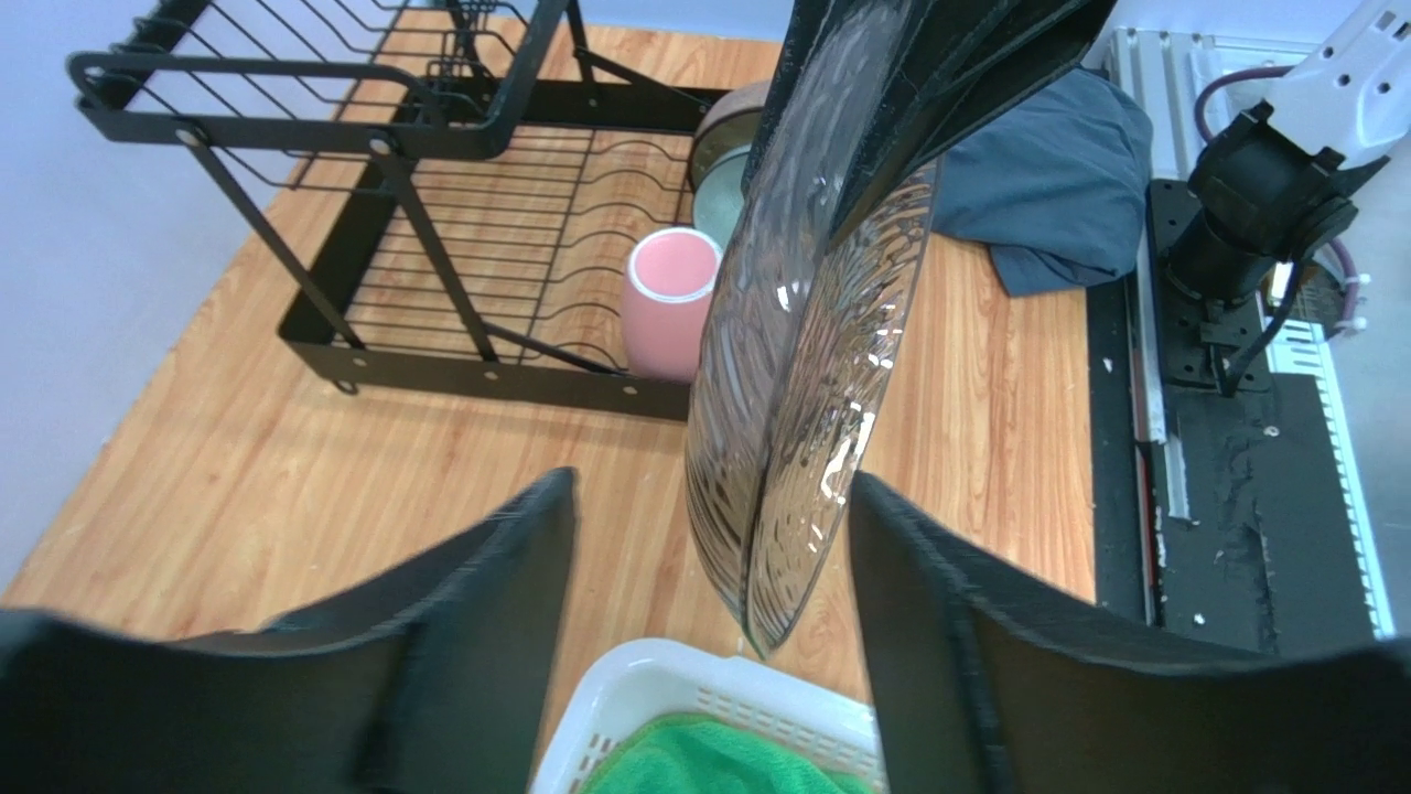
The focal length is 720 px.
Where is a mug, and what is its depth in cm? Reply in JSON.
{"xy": [674, 263], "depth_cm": 42.3}
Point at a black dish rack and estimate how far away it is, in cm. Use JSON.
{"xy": [399, 301], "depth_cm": 57.6}
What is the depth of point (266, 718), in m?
0.05
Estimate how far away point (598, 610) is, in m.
0.45
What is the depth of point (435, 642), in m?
0.07
